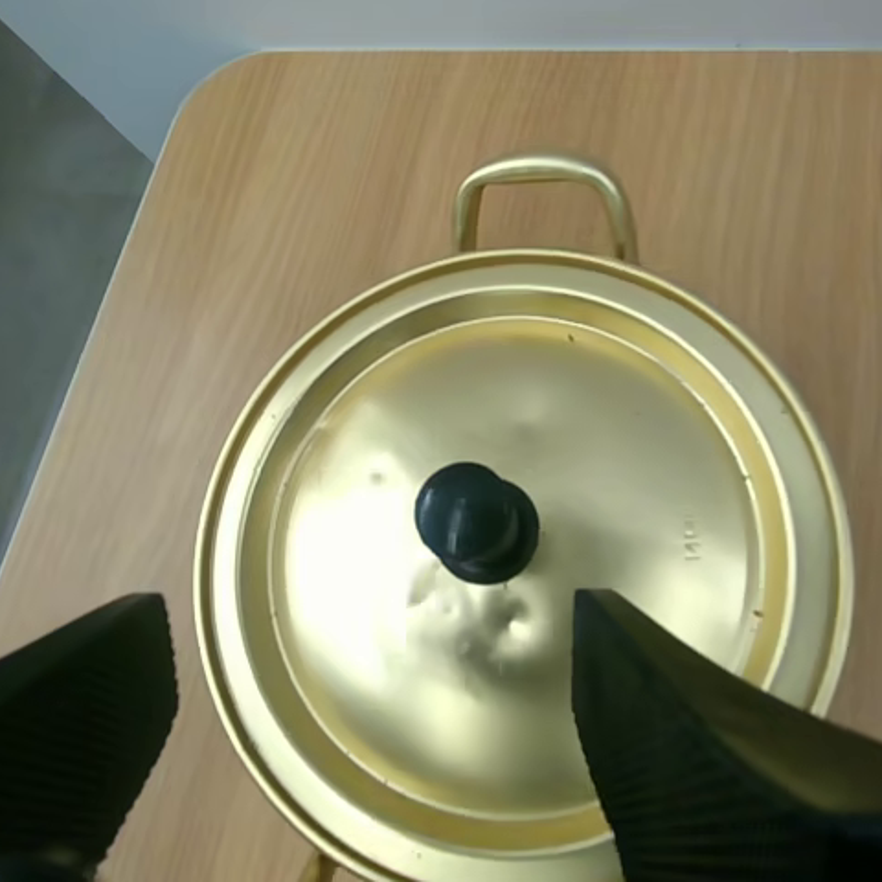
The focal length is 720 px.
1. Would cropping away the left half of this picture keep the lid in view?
Yes
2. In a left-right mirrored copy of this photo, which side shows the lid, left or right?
Left
